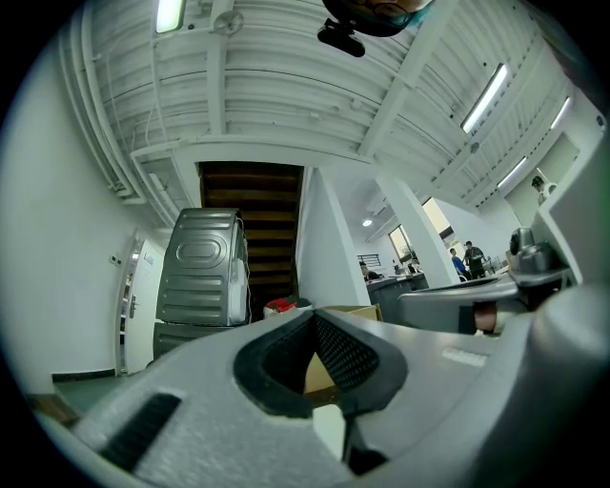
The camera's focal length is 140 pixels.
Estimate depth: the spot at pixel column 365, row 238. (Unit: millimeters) 6747 millimeters
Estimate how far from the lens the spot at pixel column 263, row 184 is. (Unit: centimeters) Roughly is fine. 166 centimeters
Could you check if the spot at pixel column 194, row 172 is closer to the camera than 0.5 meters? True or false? false
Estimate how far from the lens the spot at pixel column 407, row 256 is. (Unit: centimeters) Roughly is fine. 615 centimeters
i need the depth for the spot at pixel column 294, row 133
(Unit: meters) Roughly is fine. 1.36 meters
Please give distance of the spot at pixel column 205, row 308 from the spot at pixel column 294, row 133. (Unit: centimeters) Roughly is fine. 176 centimeters
